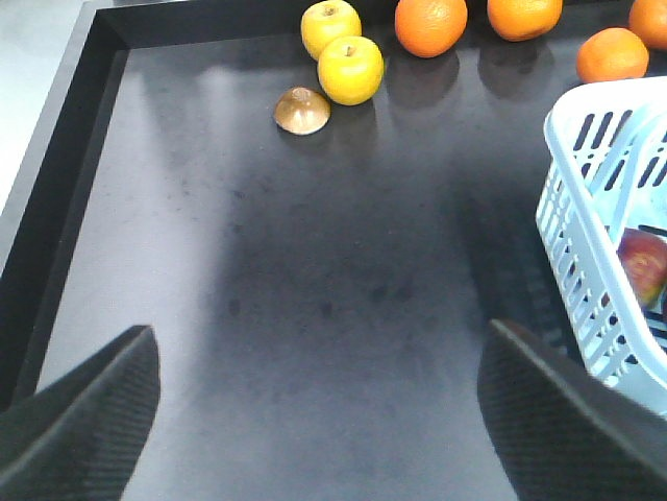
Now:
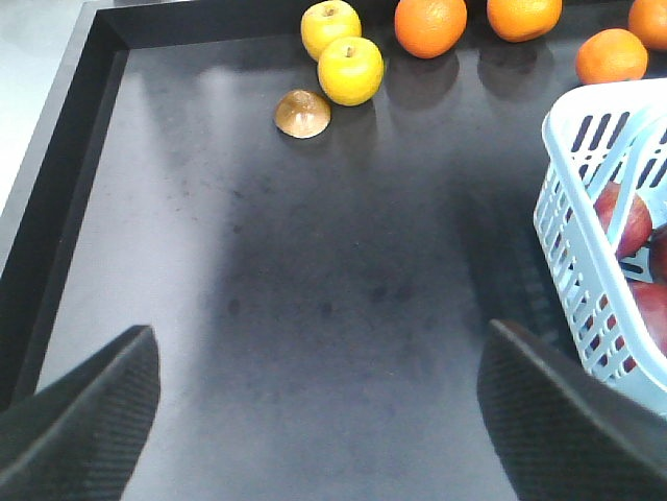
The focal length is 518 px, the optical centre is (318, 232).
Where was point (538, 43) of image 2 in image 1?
[538, 42]
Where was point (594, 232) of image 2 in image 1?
[596, 230]
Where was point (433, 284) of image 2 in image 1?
[433, 283]
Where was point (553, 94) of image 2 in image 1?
[554, 93]
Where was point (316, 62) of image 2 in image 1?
[316, 61]
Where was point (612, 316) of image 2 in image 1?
[613, 315]
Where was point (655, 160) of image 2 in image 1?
[657, 158]
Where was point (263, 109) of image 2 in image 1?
[263, 108]
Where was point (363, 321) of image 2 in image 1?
[363, 321]
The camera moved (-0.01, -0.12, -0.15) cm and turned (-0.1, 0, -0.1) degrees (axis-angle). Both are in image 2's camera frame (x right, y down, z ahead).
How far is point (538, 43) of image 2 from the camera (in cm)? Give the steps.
In image 1: (538, 42)
Lens distortion: small
With the camera's turn undone = (538, 42) rotated by (0.1, 0, 0.1) degrees = (538, 41)
Parallax in y = 41 - 43 = -2 px, too small to triangulate
Depth ≈ 69.2 cm
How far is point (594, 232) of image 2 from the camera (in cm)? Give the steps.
In image 1: (596, 230)
Lens distortion: small
With the camera's turn undone = (596, 230) rotated by (0.1, 0, 0.1) degrees = (596, 230)
Parallax in x = 596 - 594 = 2 px, too small to triangulate
Depth ≈ 36.3 cm
